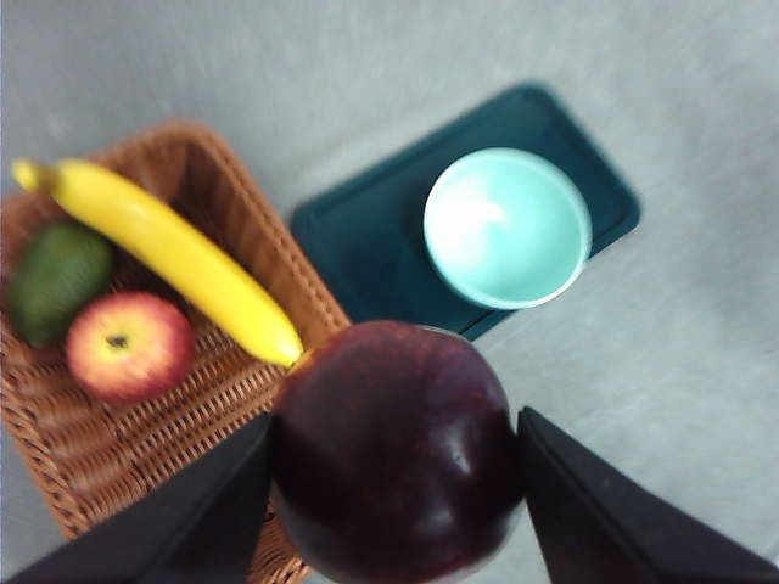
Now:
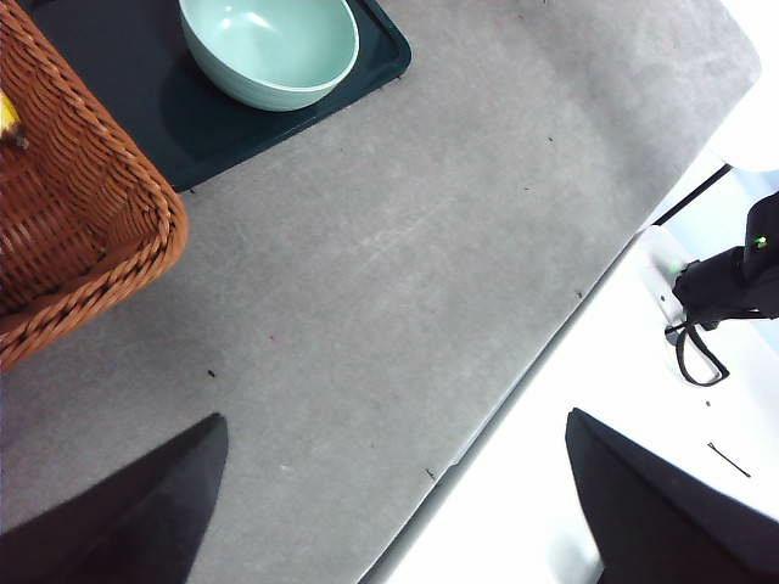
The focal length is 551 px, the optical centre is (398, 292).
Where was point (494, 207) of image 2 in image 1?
[729, 376]
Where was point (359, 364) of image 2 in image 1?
hidden
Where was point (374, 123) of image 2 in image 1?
[596, 291]
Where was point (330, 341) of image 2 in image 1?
hidden
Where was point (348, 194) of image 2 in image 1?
[566, 371]
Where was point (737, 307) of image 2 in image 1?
out of view
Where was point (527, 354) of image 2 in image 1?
hidden
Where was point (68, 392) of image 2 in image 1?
hidden
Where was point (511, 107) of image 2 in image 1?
[757, 252]
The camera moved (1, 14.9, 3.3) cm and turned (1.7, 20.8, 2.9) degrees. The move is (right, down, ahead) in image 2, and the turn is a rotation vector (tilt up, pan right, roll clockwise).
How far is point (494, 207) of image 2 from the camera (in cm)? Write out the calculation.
Match in image 1: (729, 376)
Lens distortion: small
Corrected for the turn = (729, 376) rotated by (-1.7, -20.8, -2.9) degrees = (501, 371)
Parallax in y = 371 - 207 = 164 px
Pixels from centre = 371 - 292 = 79 px
Depth = (focal length · move down - pixels from centre · move ahead) / parallax = (551 · 14.9 - 79 · 3.3) / 164 = (8209.9 - 260.7) / 164 = 7949.2 / 164 = 48.5 cm
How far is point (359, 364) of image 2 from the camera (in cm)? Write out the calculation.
Match in image 1: hidden, so can't triangulate
Depth ≈ 38.0 cm
